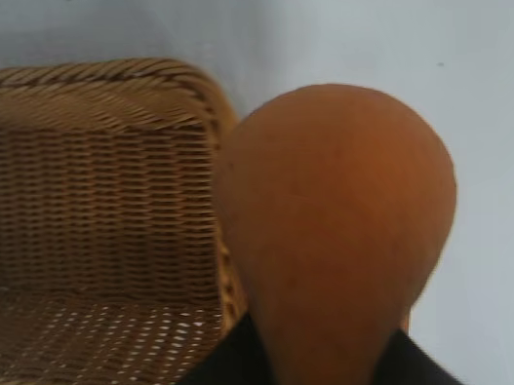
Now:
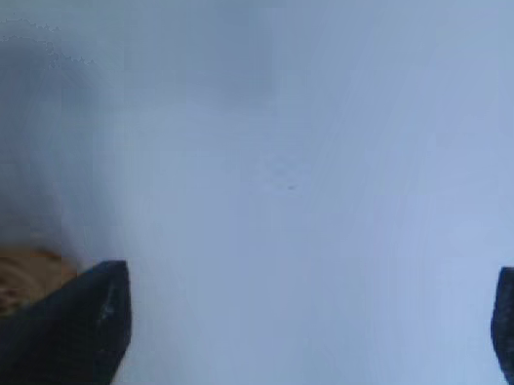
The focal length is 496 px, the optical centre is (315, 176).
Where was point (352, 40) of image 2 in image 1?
out of view
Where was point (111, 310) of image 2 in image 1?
on the gripper
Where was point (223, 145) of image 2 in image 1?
[424, 36]
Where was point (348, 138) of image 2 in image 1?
out of view
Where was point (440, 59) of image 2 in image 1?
out of view
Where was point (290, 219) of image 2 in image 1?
[479, 119]
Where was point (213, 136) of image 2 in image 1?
[415, 26]
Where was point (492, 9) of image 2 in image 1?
out of view
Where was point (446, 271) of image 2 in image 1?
out of view
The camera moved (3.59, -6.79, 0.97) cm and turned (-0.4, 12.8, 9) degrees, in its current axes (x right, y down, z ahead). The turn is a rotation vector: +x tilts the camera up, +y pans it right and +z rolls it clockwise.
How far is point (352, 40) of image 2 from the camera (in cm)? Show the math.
Same point in image 1: out of view, so can't triangulate
Estimated depth: about 27.5 cm
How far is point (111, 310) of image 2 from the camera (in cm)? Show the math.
Same point in image 1: it moves with the camera, so can't triangulate
Estimated depth: about 10.9 cm
